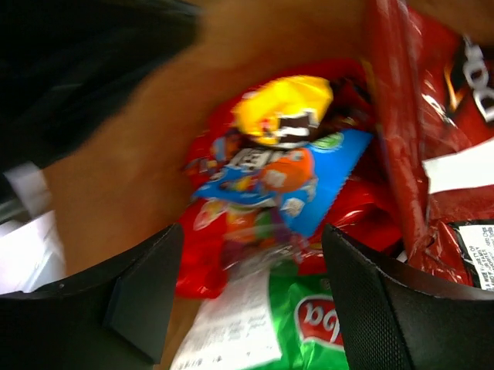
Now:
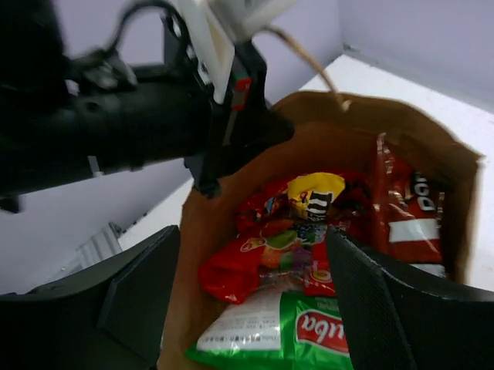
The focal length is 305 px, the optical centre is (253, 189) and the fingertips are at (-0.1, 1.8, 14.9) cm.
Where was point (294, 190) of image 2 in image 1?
[248, 119]
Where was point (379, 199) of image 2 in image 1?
[398, 120]
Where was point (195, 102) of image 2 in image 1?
out of view
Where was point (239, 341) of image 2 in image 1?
[223, 360]
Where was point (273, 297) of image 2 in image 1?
[258, 282]
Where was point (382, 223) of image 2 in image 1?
[411, 167]
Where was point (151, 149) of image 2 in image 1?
out of view
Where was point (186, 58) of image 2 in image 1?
out of view
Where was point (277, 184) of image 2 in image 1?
[222, 114]
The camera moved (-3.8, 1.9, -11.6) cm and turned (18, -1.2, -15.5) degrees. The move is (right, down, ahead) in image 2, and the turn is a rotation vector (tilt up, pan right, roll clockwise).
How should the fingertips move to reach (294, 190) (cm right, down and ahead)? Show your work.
Match in image 1: (248, 119)
Lens distortion: small
Without the rotation = (248, 119) rotated by (-18, 1.2, 15.5) degrees = (260, 217)
Shift in x = 260 − 294 = -34 px
Pixels from centre = 260 − 253 = 7 px
Depth = (focal length × move right − pixels from centre × move ahead) / shift = (305 × (-3.8) − 7 × (-11.6)) / (-34) = (-1159 − (-81.2)) / (-34) = -1077.8 / (-34) = 31.7 cm
Right of the camera = (x − centre x) × depth / focal length = (294 − 253) × 31.7 / 305 = 4.3 cm
Down from the camera = (y − centre y) × depth / focal length = (190 − 189) × 31.7 / 305 = 0.1 cm
Offset = (right, down, depth) − fingertips = (4.3, 0.1, 31.7) − (-0.1, 1.8, 14.9) = (4.4, -1.7, 16.8) cm
Would the fingertips close on that exact spot? no
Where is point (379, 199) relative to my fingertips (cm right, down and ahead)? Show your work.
Match in image 1: (398, 120)
Lens distortion: small
Without the rotation = (398, 120) rotated by (-18, 1.2, 15.5) degrees = (406, 258)
Shift in y = 258 − 199 = 59 px
Pixels from centre = 258 − 189 = 69 px
Depth = (focal length × move down − pixels from centre × move ahead) / shift = (305 × 1.9 − 69 × (-11.6)) / 59 = (579.5 − (-800.4)) / 59 = 1379.9 / 59 = 23.4 cm
Right of the camera = (x − centre x) × depth / focal length = (379 − 253) × 23.4 / 305 = 9.7 cm
Down from the camera = (y − centre y) × depth / focal length = (199 − 189) × 23.4 / 305 = 0.8 cm
Offset = (right, down, depth) − fingertips = (9.7, 0.8, 23.4) − (-0.1, 1.8, 14.9) = (9.8, -1.0, 8.5) cm
Would the fingertips close on that exact spot? no
